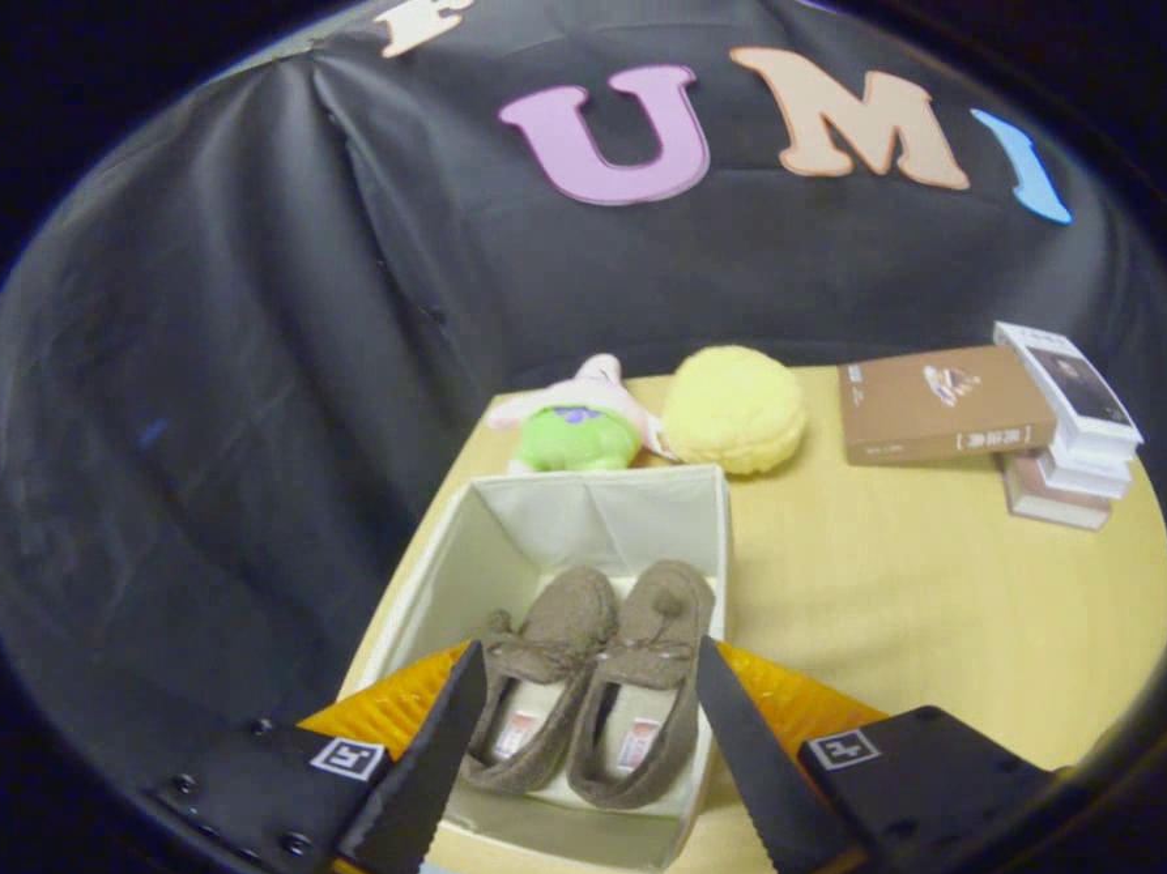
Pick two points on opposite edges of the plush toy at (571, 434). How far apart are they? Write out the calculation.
Actual size ~ 17.2 cm
Edges: (509, 463), (639, 404)
Apparent size = sqrt((639 - 509)**2 + (463 - 404)**2) = 143 px
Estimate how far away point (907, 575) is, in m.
0.33
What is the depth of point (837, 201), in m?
0.43
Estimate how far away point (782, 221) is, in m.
0.50
